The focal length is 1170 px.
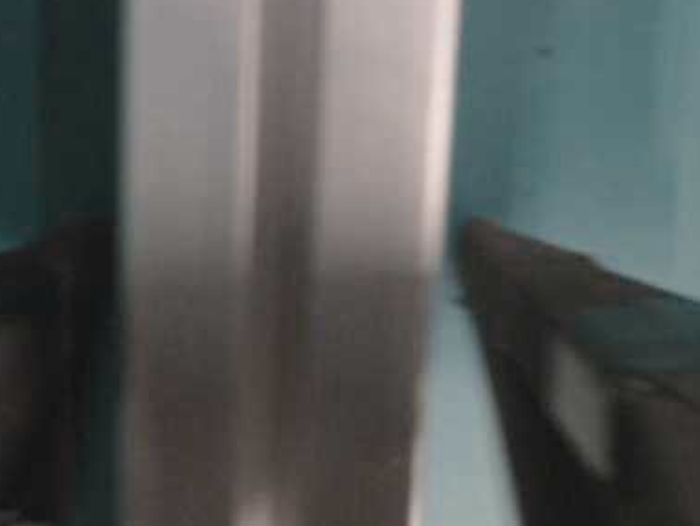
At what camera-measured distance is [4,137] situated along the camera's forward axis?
151 mm

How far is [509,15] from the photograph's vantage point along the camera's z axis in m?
0.154

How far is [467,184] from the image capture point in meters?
0.158

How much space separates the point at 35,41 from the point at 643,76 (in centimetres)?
8.1

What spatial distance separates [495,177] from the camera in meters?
0.159

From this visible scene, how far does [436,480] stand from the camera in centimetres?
17.0

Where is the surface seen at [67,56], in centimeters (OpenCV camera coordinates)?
(-3.7, -2.7, 14.9)

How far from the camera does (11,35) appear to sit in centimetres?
14.8

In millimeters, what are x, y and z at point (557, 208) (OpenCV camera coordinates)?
(29, -7, 162)

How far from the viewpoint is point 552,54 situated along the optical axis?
15.6 cm

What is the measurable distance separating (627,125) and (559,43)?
0.58 inches

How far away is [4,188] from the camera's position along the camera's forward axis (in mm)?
153

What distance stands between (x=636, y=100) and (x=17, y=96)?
0.271 feet
